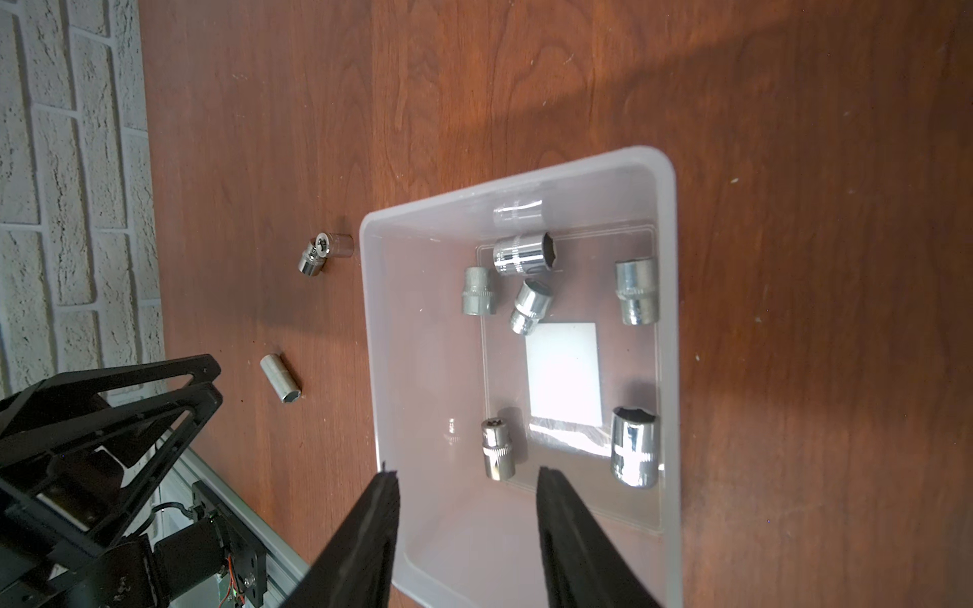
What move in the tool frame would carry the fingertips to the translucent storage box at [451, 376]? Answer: Left 1.1 cm, down 2.3 cm, forward 7.6 cm.
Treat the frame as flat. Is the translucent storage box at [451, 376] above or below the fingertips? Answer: Above.
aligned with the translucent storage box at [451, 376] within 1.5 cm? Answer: No.
